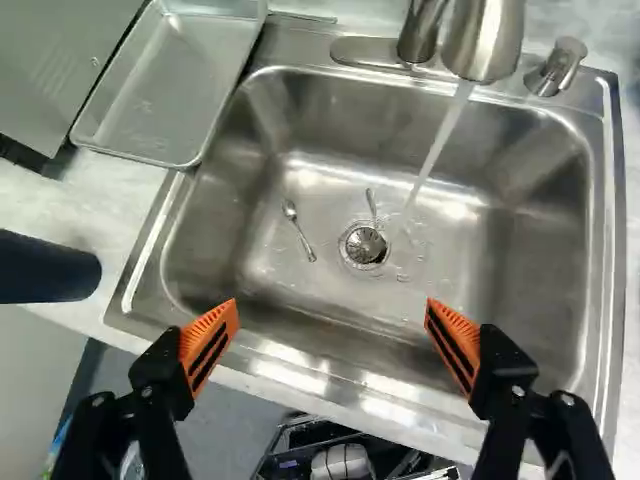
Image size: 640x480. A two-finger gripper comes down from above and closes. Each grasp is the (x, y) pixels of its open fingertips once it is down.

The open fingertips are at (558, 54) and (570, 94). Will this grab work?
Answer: No

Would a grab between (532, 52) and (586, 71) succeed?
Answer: Yes

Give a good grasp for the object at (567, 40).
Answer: [[537, 59], [585, 71]]

